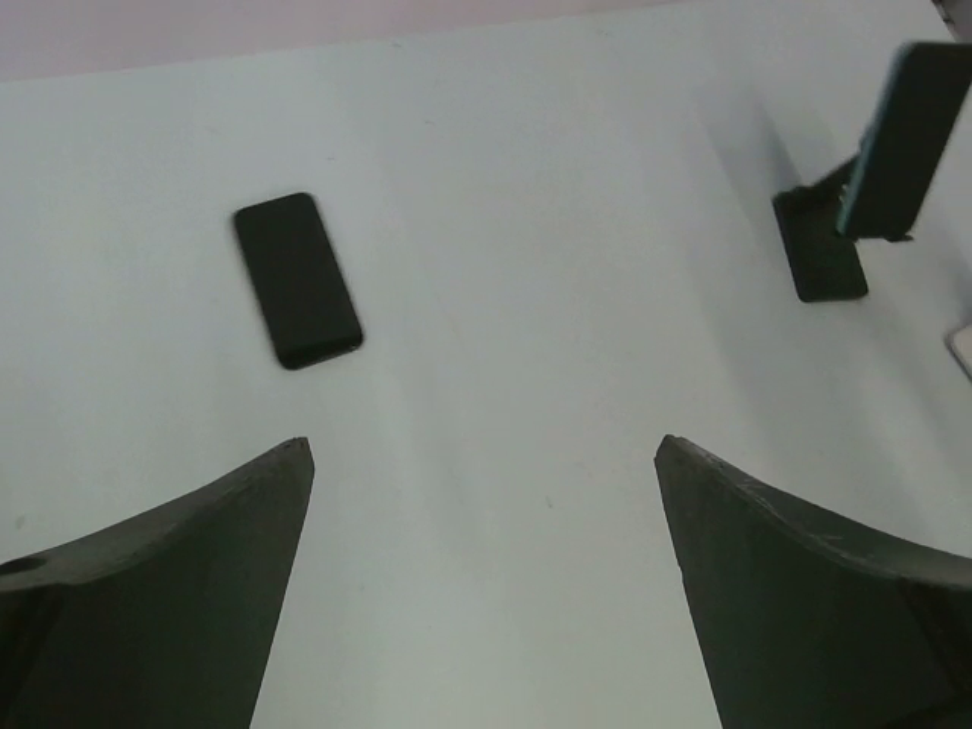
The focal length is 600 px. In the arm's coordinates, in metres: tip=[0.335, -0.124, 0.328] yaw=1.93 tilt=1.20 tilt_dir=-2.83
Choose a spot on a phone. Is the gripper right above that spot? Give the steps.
Phone: at (292, 265)
Spot straight below the gripper: (436, 524)
Offset right in the picture ~ -0.123 m
Offset up in the picture ~ 0.207 m
Picture right, in the arm's axes = (cos(yaw), sin(yaw)) = (cos(1.93), sin(1.93)) = (-0.352, 0.936)
Picture up, in the arm's axes = (-sin(yaw), cos(yaw)) = (-0.936, -0.352)
Move = offset right * picture right + offset up * picture up = -0.123 * (-0.352, 0.936) + 0.207 * (-0.936, -0.352) = (-0.150, -0.188) m
New position = tip + move = (0.335, -0.124) + (-0.150, -0.188) = (0.185, -0.312) m
Distance to move = sqrt((-0.150)**2 + (-0.188)**2) = 0.241 m
Lined up (within 0.02 m)? 0.241 >= 0.02, so no
